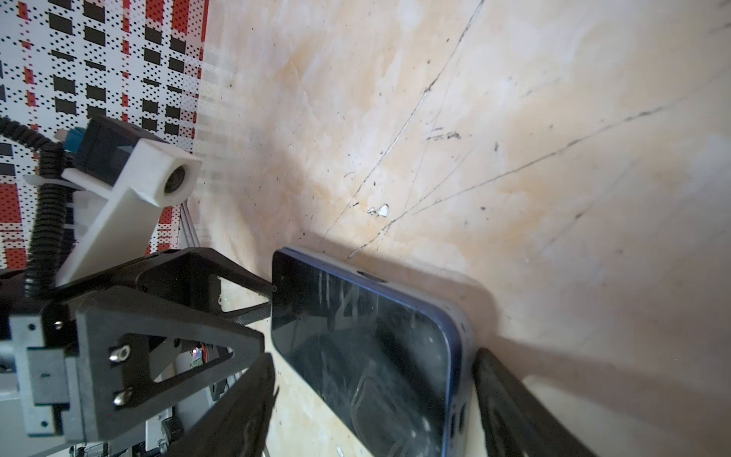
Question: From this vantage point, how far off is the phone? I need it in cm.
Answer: 11.0 cm

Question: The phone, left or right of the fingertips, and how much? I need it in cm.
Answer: Right 0.4 cm

